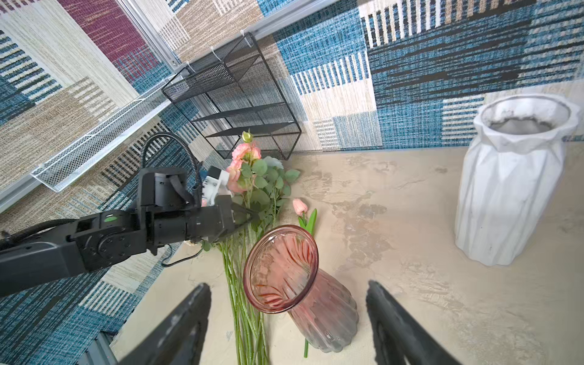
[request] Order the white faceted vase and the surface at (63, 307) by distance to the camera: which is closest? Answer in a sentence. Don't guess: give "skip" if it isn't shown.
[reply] Comparing the white faceted vase with the surface at (63, 307), the nearer to the camera is the white faceted vase.
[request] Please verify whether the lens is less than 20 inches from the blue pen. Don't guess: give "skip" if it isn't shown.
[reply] skip
